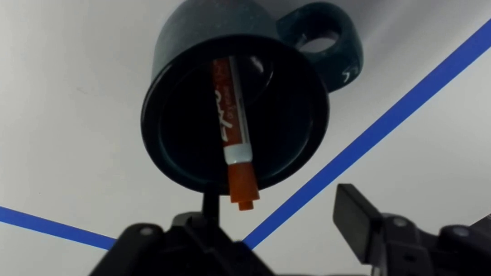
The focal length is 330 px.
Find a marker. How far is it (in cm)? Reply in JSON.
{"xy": [234, 118], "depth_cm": 19.9}
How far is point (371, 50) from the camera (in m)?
0.259
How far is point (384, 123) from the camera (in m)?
0.310
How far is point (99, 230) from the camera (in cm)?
36.8
